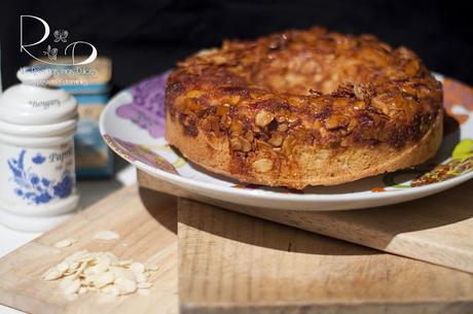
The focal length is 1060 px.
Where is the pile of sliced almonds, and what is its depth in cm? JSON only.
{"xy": [100, 274], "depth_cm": 86.1}
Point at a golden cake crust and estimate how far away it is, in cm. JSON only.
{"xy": [303, 108], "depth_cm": 87.3}
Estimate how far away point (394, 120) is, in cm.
88.0
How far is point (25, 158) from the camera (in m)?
0.935
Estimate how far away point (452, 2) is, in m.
1.250
